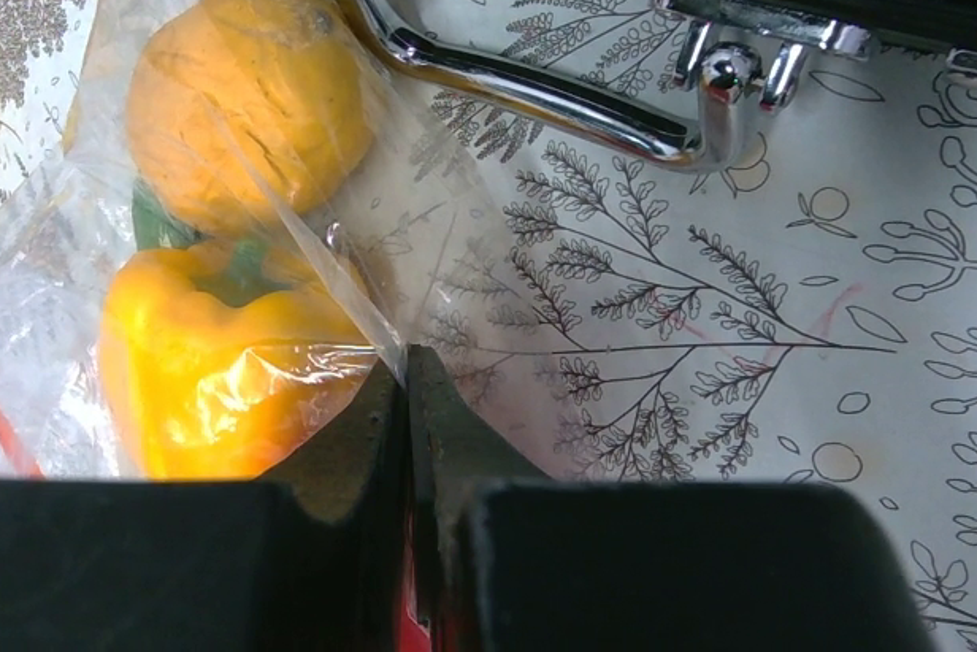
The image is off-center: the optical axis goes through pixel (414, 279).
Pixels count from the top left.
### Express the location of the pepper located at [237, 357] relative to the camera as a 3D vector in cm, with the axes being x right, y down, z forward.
(-3.8, 1.7, 14.8)

